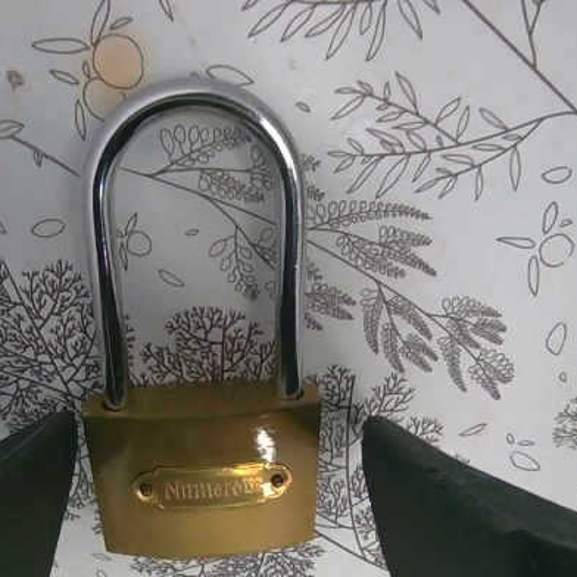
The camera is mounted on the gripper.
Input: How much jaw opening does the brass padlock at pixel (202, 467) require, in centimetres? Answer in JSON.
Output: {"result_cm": 5}
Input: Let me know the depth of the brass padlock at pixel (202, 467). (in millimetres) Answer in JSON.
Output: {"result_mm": 139}
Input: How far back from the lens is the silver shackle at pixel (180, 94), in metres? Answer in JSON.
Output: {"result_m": 0.11}
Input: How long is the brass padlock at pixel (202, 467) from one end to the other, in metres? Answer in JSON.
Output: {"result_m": 0.11}
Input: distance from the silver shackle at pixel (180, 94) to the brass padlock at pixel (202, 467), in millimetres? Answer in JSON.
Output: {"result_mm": 82}
